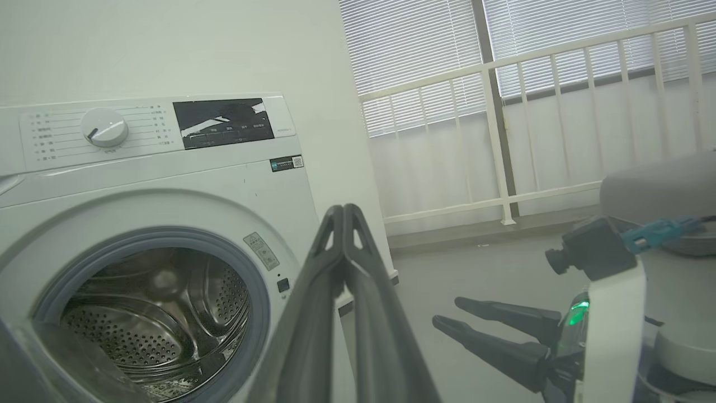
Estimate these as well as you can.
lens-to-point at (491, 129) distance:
163.3 centimetres.
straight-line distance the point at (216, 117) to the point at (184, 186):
13.2 centimetres.
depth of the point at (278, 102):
54.3 centimetres.
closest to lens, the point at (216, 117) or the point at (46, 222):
The point at (46, 222).
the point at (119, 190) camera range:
40.1 centimetres.
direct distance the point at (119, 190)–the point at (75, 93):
15.6 centimetres.
